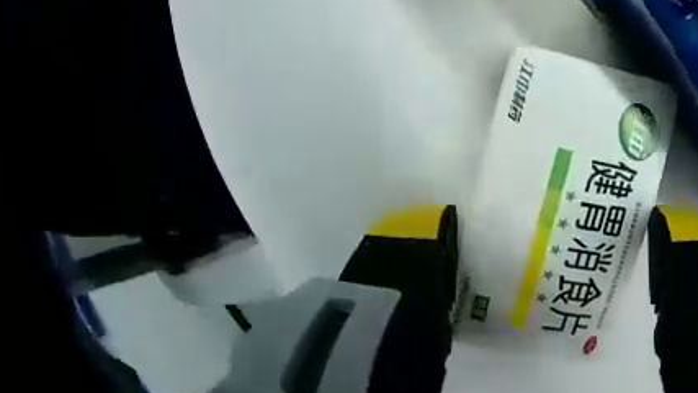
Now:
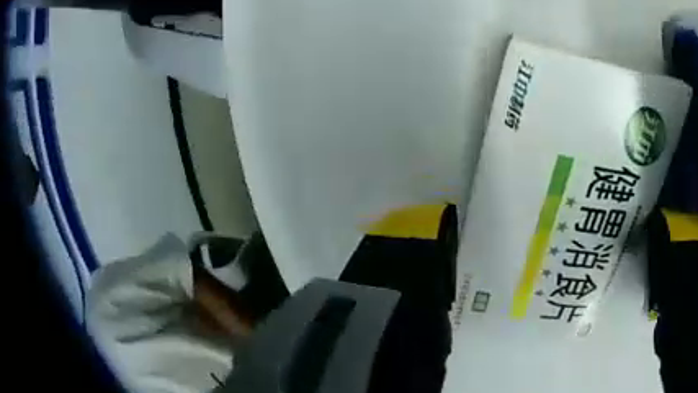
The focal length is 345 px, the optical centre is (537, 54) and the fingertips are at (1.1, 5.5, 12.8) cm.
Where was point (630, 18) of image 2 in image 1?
[554, 12]
